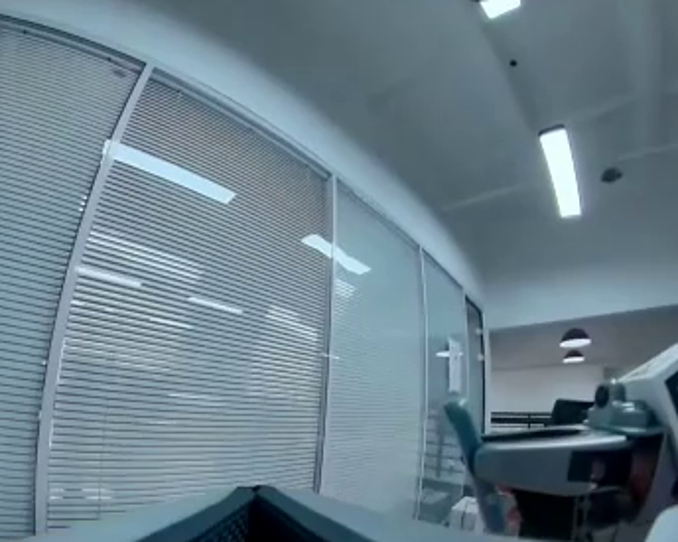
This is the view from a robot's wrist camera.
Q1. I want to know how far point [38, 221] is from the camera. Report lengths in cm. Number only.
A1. 61.3

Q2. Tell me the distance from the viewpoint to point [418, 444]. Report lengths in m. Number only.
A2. 1.928

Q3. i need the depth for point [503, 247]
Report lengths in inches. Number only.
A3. 160.7

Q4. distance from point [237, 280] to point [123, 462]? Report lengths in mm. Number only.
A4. 763

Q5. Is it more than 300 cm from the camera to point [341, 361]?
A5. No

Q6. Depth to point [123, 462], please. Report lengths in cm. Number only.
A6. 59.1

